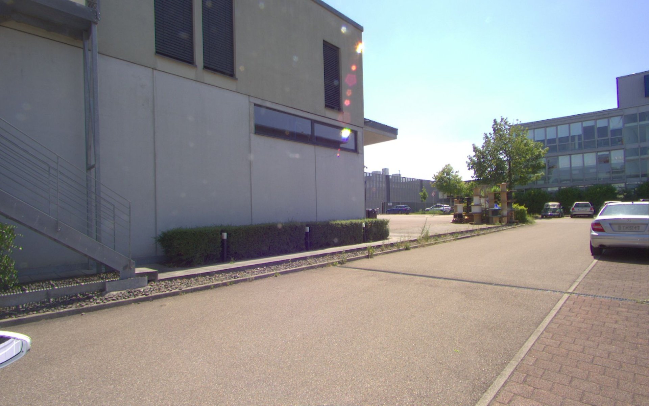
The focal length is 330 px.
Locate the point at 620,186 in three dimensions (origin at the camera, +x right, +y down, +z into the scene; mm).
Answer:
(30406, -2191, 34145)

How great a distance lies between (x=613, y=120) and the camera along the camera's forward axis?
37176 mm

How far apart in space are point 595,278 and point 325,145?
9.25 meters

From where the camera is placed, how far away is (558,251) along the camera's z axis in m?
10.6

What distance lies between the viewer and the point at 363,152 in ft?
48.6

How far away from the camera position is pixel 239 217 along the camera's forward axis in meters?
10.3

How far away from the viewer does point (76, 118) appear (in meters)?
7.35

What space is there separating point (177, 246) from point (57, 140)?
326 centimetres

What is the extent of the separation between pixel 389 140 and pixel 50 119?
45.5 feet

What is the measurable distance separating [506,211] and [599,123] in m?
25.1

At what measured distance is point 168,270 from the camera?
7348 mm

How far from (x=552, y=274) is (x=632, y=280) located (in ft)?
4.11

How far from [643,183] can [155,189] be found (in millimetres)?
43772

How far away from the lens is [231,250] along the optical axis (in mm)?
8666

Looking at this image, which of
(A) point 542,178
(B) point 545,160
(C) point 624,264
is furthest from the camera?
(B) point 545,160

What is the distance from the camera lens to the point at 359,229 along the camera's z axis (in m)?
12.5

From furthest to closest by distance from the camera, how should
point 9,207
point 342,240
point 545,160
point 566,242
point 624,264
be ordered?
point 545,160, point 566,242, point 342,240, point 624,264, point 9,207

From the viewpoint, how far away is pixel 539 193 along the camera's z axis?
1497 inches

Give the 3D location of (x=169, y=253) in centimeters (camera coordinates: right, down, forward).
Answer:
(-377, 104, 805)

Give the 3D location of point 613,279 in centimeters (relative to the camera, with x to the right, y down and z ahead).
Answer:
(560, 131, 645)

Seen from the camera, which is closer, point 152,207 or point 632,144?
point 152,207

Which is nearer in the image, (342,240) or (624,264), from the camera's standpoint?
(624,264)

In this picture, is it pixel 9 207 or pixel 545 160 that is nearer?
pixel 9 207
